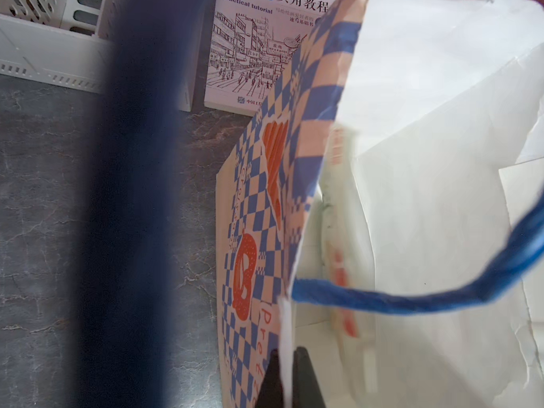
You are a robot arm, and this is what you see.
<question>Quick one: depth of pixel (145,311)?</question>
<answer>305 mm</answer>
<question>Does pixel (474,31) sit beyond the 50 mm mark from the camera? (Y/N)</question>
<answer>Y</answer>
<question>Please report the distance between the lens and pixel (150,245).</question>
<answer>320 mm</answer>
